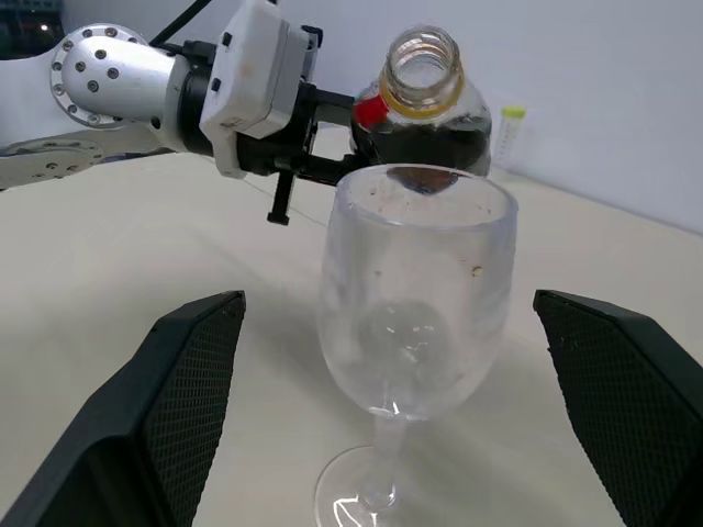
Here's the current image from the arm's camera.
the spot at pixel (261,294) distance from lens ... 15.3 in
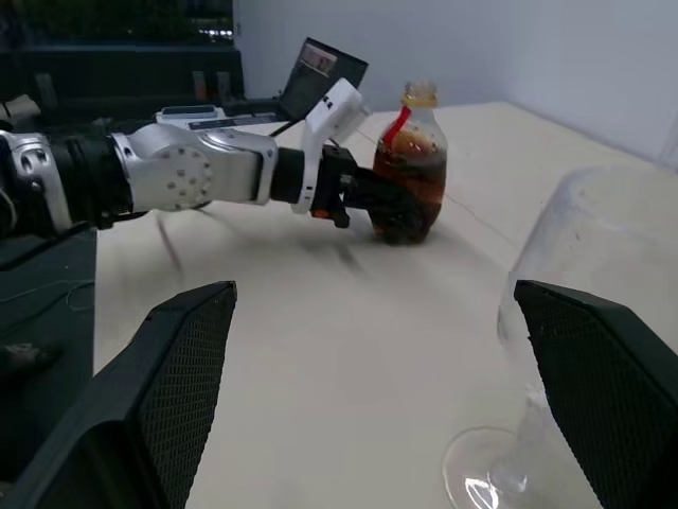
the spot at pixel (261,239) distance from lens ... 16.3 in
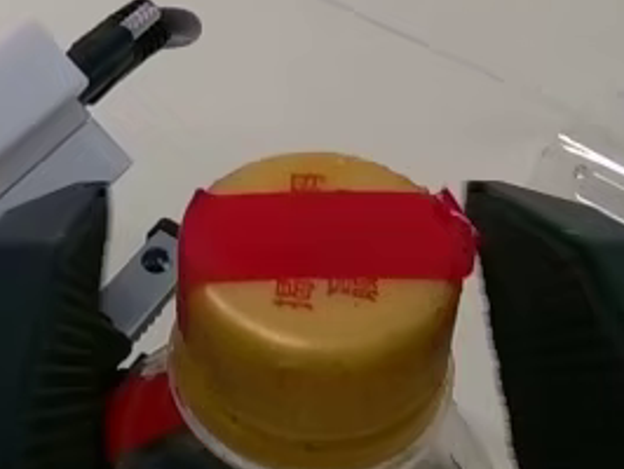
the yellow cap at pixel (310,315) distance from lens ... 3.4 in
